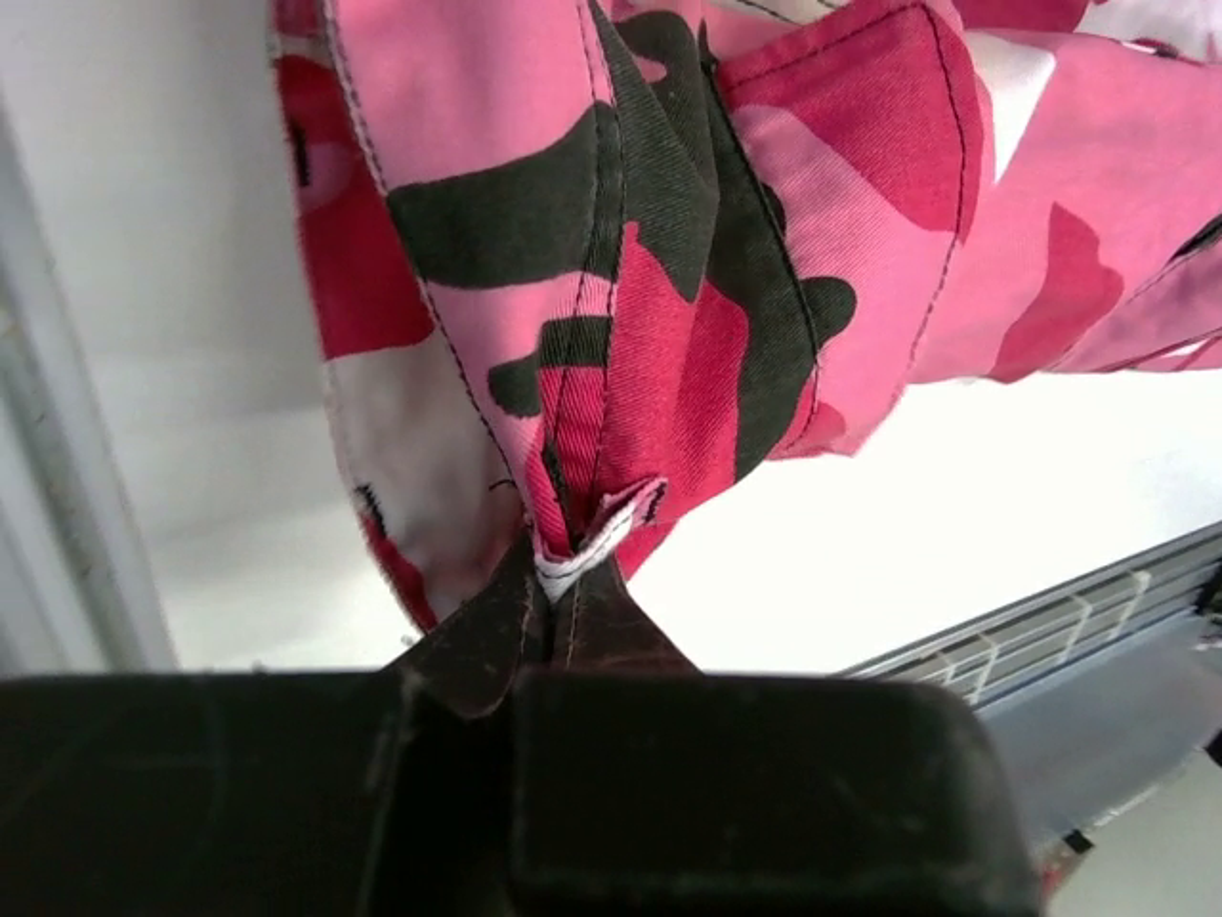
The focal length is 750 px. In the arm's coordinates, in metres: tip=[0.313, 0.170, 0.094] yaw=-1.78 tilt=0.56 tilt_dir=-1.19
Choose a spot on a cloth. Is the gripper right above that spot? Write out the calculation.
Cloth: pixel (631, 306)
Spot straight below the gripper: (447, 385)
Error right in the image ≈ 0.013 m
Error up in the image ≈ 0.048 m
Image right, in the arm's axes = (cos(yaw), sin(yaw)) = (cos(-1.78), sin(-1.78)) = (-0.208, -0.978)
Image up, in the arm's axes = (-sin(yaw), cos(yaw)) = (0.978, -0.208)
Move = error right · image right + error up · image up = 0.013 · (-0.208, -0.978) + 0.048 · (0.978, -0.208) = (0.044, -0.023) m
Target = tip + move = (0.313, 0.170) + (0.044, -0.023) = (0.357, 0.147) m
Length of the move = √(0.044² + (-0.023)²) = 0.050 m
Lined up (within 0.02 m)? 0.050 ≥ 0.02, so no
